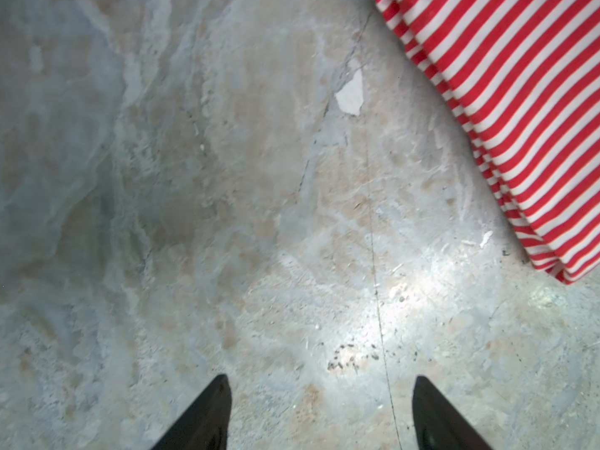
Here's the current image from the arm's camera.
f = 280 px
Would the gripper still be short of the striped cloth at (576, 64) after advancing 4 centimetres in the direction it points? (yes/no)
yes

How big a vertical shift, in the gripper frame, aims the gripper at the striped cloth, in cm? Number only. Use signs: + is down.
-9.1

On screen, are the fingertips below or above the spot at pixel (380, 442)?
above

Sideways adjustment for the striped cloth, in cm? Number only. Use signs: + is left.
-12.7

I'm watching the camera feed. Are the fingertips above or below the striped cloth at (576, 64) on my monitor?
below

